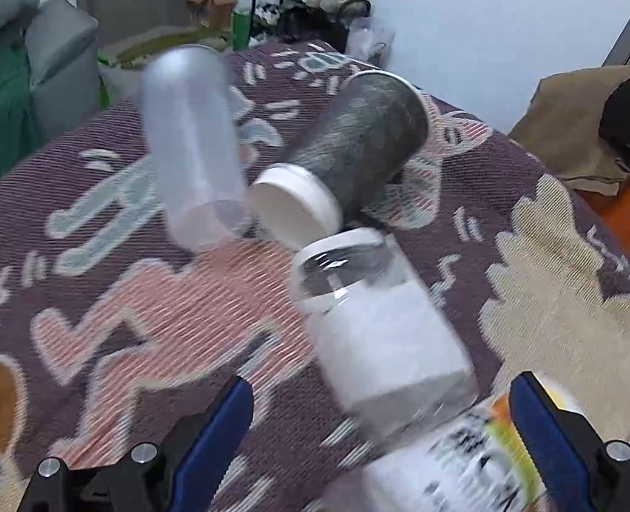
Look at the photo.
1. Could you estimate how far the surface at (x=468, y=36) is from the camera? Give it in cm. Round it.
128
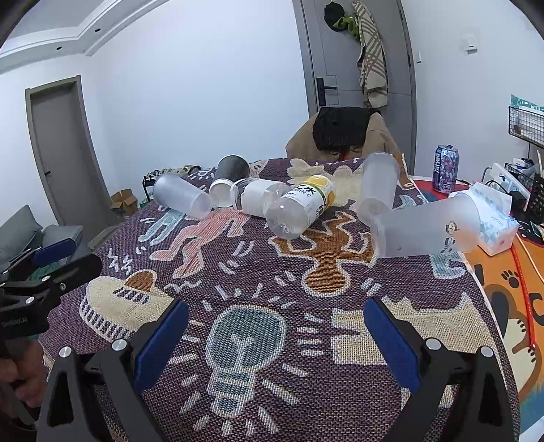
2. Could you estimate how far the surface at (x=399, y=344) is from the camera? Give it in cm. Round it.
7
